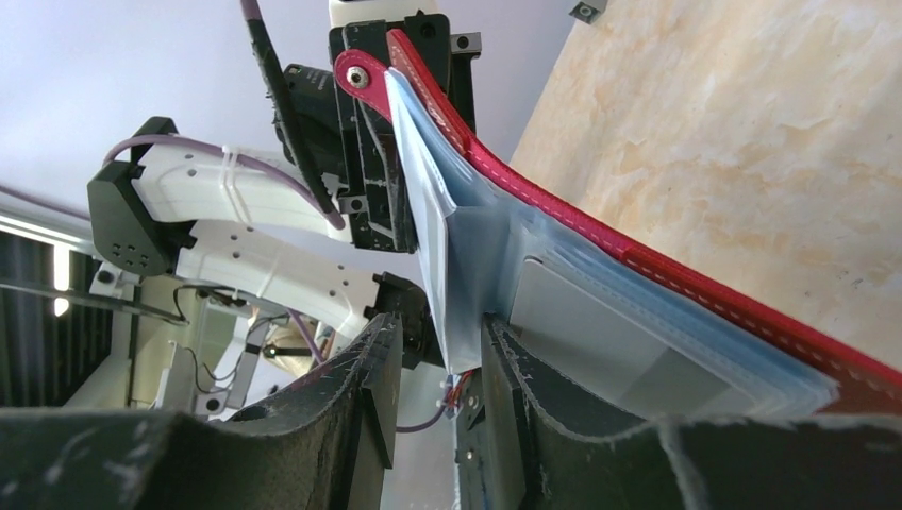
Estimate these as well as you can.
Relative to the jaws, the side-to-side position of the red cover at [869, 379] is 8.8 centimetres to the right.
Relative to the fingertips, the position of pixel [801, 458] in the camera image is lower.
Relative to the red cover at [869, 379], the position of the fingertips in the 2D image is higher.
